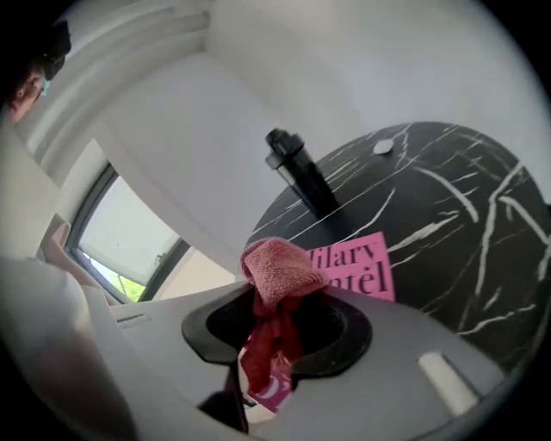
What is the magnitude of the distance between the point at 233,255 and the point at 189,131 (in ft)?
2.575

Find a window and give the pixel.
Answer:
[129, 245]

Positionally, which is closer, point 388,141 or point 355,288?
point 355,288

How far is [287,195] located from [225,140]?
534 mm

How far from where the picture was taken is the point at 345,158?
427mm

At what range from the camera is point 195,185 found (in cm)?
62.5

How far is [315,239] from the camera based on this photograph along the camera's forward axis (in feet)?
0.892

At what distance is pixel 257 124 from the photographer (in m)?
0.803

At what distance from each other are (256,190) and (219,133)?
0.435 metres

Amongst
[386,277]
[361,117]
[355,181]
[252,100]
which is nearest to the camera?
[386,277]

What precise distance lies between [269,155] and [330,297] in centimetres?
24.5

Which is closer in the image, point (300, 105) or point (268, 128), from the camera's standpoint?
point (300, 105)

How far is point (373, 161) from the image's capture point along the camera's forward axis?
299mm

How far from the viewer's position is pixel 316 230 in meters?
0.289

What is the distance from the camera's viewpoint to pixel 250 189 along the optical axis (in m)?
0.764

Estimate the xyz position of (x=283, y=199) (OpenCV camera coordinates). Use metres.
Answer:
(0.028, -0.082, 0.568)

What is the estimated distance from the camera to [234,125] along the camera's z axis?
28.47 inches

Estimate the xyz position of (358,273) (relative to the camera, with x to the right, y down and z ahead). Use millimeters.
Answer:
(98, 67, 135)
